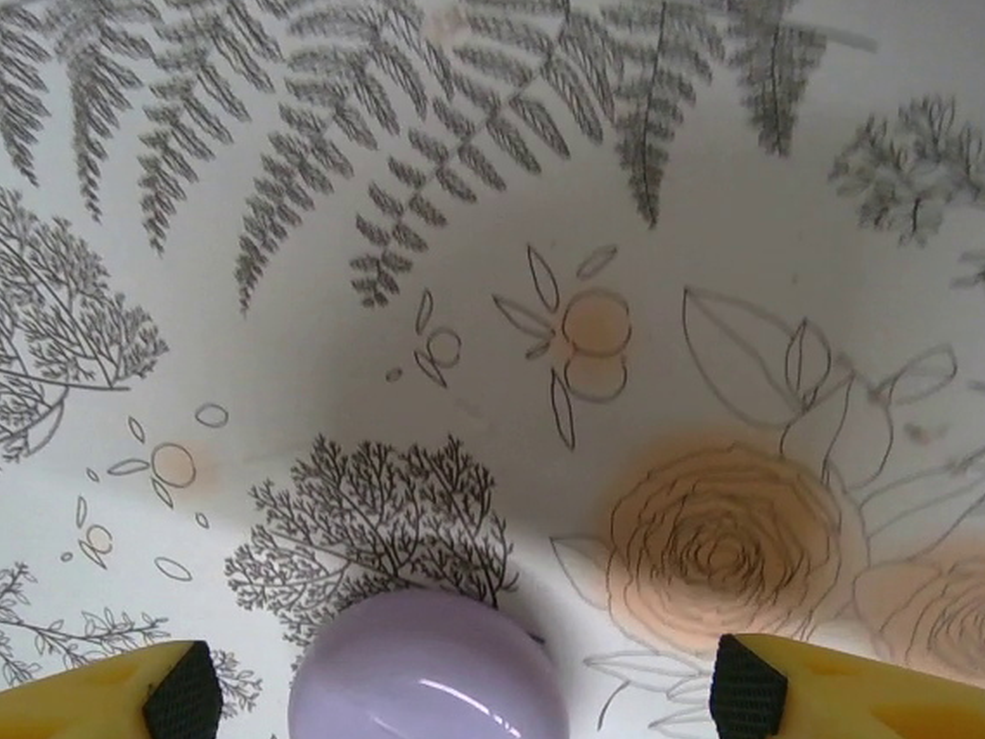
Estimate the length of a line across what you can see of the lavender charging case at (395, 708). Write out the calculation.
Physical size ≈ 4.7 cm
Edge pixels: (289, 708), (565, 708)
Size in pixels = 565 − 289 = 276 px
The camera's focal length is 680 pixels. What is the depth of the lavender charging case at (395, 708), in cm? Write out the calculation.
Distance from the camera = focal length × physical size / size in pixels = 680 × 4.7 / 276 = 11.6 cm
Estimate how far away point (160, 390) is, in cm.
12.2
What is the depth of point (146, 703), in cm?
7.5
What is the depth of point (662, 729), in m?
0.122
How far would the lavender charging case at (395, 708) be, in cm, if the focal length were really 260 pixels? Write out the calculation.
Distance from the camera = focal length × physical size / size in pixels = 260 × 4.7 / 276 = 4.4 cm
